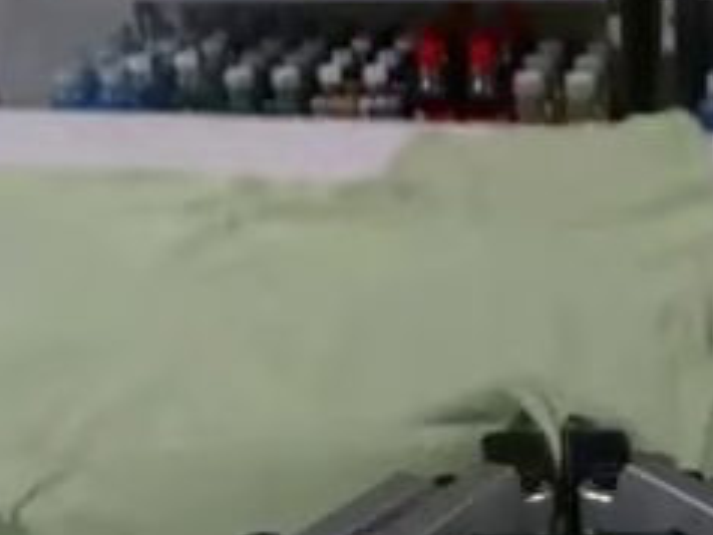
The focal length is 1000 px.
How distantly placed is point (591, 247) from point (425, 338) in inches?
3.76

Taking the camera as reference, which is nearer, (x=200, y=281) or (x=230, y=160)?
(x=200, y=281)

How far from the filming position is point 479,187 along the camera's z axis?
1.687 feet

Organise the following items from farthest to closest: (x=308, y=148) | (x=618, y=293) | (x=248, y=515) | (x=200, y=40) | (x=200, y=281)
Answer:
(x=200, y=40) > (x=308, y=148) > (x=200, y=281) > (x=618, y=293) > (x=248, y=515)

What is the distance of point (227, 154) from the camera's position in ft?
1.970

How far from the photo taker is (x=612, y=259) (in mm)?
432

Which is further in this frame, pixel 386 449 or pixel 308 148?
pixel 308 148

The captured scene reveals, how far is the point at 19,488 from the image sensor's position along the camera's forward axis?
354mm

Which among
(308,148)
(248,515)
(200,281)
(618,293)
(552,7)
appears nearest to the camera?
(248,515)

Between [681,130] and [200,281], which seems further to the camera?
[681,130]

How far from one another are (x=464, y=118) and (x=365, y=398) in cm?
101.5

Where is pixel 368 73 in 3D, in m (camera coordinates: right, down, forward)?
(0.021, -0.269, 1.392)

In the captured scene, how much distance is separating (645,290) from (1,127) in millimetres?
459

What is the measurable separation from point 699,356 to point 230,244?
0.775 ft

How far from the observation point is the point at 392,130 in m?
0.599

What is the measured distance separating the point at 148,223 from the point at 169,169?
70mm

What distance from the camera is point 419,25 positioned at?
1534 millimetres

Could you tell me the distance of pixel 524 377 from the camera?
0.372 meters

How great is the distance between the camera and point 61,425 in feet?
1.293

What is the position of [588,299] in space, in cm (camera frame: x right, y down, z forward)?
(9.7, 1.3, 40.9)

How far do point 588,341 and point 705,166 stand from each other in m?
0.160

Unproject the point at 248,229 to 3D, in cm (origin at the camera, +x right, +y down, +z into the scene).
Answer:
(-5.1, -1.9, 51.2)

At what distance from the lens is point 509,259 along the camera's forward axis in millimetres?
446
